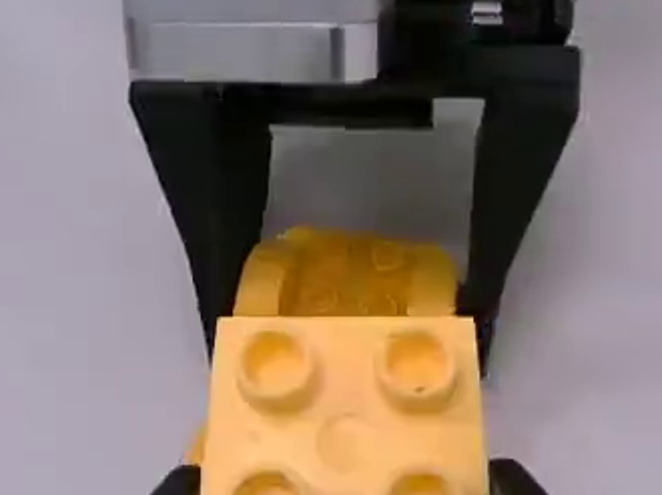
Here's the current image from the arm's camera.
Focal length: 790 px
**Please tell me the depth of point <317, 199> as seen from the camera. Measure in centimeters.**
25.5 centimeters

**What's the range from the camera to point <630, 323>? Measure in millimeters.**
222 millimeters

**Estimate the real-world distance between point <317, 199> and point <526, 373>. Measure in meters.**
0.086 meters

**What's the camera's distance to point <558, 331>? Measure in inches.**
8.8 inches

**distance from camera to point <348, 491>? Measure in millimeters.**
85 millimeters

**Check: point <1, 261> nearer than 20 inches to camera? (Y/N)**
Y

